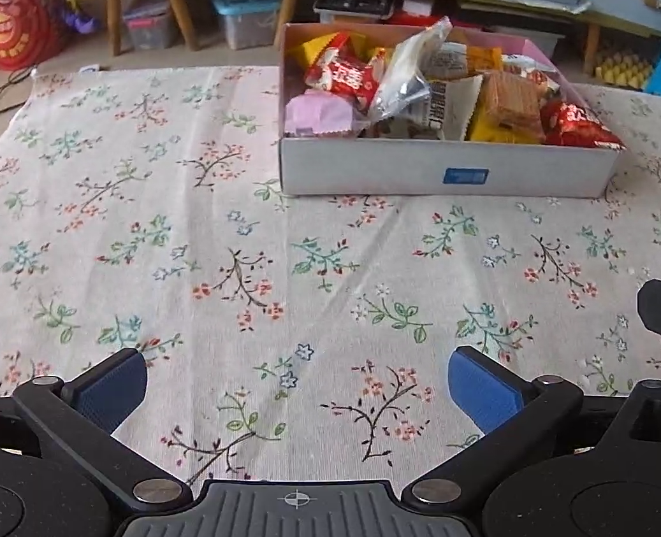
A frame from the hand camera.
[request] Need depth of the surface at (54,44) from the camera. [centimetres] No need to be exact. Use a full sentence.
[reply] Seen from the camera, the surface at (54,44) lies at a depth of 108 centimeters.
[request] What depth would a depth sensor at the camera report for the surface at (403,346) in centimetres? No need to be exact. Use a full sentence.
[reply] In this image, the depth of the surface at (403,346) is roughly 25 centimeters.
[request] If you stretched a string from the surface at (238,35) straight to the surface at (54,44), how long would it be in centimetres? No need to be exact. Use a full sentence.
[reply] The vector from the surface at (238,35) to the surface at (54,44) has a length of 56 centimeters.
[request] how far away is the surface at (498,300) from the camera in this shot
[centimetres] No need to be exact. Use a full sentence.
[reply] From the viewpoint of this photo, the surface at (498,300) is 27 centimeters away.
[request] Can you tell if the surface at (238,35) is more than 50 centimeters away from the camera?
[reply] yes
